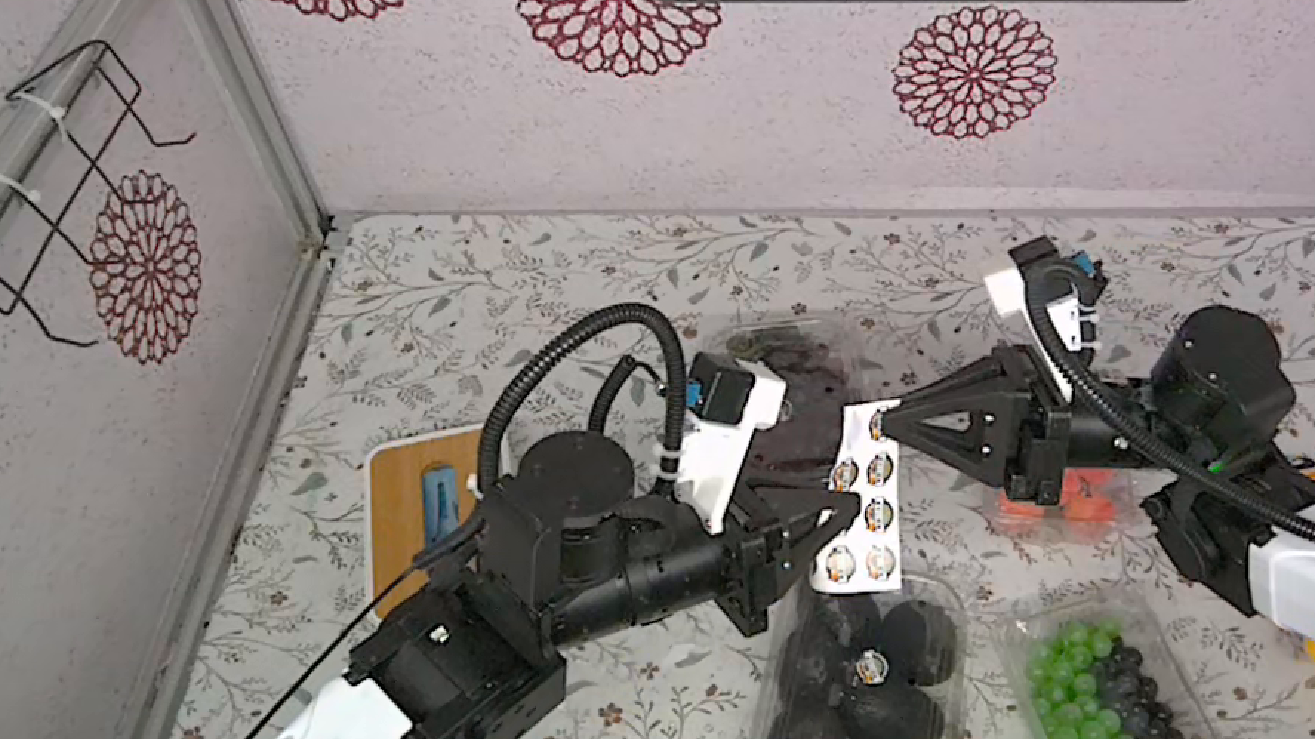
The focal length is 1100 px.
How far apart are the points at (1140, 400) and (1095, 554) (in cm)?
36.5
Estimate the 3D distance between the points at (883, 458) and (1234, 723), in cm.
43.4
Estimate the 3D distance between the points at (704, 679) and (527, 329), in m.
0.419
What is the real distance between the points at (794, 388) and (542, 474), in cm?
48.4
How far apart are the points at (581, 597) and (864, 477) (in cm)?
18.9
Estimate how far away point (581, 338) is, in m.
0.500
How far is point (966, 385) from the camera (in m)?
0.674
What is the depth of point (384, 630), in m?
0.534
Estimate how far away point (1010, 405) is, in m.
0.642
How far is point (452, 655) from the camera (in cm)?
52.9
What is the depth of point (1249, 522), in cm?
60.8
